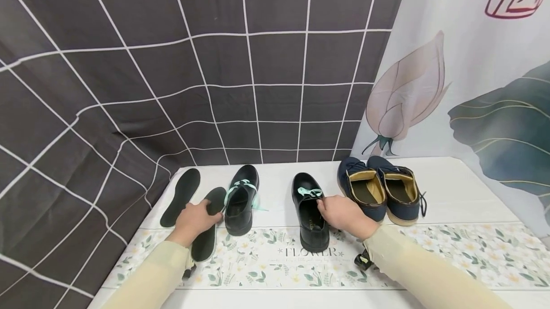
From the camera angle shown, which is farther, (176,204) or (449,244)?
(176,204)

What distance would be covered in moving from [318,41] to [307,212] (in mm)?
463

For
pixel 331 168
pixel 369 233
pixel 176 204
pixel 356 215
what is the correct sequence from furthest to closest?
pixel 331 168
pixel 176 204
pixel 356 215
pixel 369 233

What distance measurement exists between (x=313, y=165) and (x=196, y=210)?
40.9 centimetres

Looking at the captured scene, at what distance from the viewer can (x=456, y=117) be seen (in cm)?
60.2

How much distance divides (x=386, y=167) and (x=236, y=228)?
460 millimetres

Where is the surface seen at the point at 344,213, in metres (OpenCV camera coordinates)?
(0.153, 0.145, 0.463)

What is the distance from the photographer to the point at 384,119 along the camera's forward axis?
24.91 inches

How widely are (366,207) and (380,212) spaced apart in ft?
0.14

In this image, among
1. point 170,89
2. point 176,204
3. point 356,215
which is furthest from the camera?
point 176,204

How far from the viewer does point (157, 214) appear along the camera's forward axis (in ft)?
2.04

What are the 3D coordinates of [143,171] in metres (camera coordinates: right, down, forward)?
(-0.363, 0.053, 0.586)

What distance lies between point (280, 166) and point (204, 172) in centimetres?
27.0

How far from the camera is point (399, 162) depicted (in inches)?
27.90

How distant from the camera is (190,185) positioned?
2.325ft

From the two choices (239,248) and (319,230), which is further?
(239,248)

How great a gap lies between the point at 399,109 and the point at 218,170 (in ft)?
2.00

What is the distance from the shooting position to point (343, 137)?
0.67 meters

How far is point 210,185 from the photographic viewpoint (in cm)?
70.5

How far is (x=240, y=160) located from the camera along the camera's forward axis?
2.508ft

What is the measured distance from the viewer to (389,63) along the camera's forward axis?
0.50 metres

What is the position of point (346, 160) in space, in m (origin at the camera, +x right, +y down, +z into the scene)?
(0.231, 0.023, 0.678)
